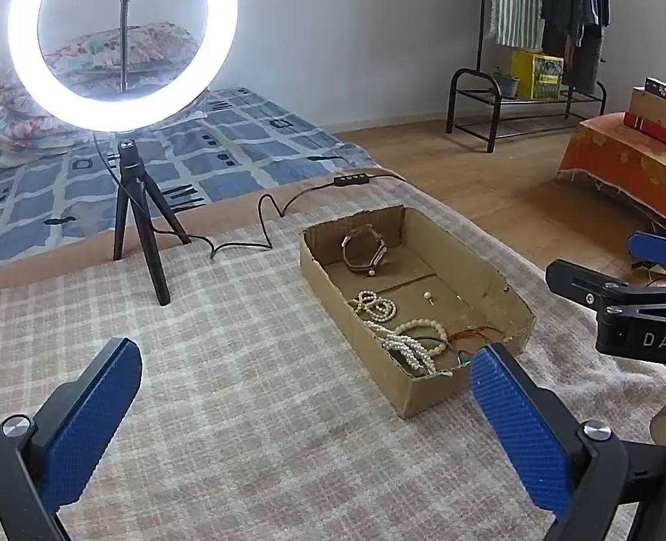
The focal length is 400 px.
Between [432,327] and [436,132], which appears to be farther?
[436,132]

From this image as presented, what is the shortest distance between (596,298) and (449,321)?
0.938 ft

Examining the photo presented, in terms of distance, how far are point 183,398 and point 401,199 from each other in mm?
495

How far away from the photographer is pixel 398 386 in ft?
1.112

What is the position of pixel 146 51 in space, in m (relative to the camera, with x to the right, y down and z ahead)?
(-0.518, -0.607, 0.905)

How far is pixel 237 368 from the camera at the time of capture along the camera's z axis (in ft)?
1.293

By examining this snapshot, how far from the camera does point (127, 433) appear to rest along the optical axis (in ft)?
1.041

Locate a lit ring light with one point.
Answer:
(123, 13)

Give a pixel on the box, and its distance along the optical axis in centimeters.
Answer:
[431, 391], 33.6 centimeters

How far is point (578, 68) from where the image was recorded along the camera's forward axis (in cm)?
194.5

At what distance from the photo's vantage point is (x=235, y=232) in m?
0.599

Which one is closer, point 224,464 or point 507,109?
point 224,464

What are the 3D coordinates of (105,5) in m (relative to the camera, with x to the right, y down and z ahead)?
(-0.848, -0.982, 1.070)

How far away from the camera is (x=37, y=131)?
85.1cm

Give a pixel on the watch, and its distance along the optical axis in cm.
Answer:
(364, 249), 53.7 cm

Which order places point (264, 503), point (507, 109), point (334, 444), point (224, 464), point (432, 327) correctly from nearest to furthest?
point (264, 503) < point (224, 464) < point (334, 444) < point (432, 327) < point (507, 109)

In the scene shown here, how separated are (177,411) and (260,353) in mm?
109

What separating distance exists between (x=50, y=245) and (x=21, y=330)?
0.753ft

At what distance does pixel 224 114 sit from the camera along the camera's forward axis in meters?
1.212

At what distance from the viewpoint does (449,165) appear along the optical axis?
1679 mm
